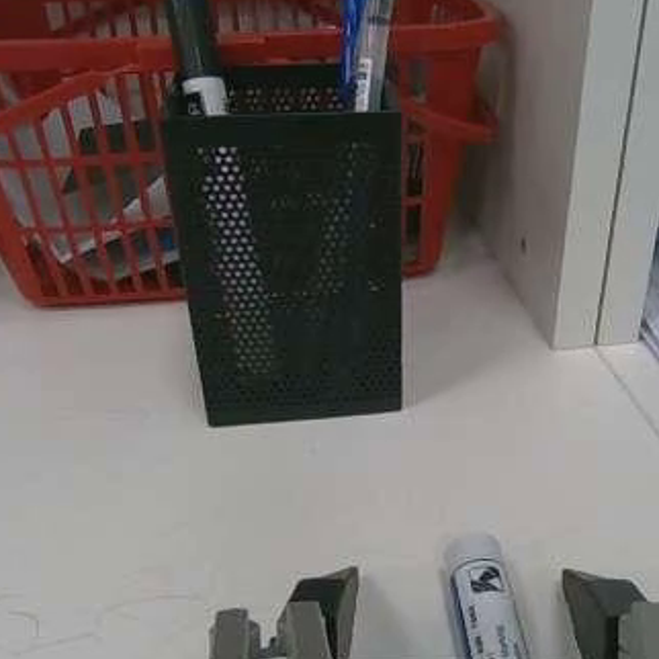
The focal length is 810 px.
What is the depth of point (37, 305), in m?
0.37
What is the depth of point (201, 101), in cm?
27.2
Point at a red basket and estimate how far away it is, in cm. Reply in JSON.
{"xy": [68, 113], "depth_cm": 29.9}
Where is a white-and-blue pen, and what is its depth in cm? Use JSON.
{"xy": [479, 604], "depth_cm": 20.9}
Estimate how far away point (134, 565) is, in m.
0.24
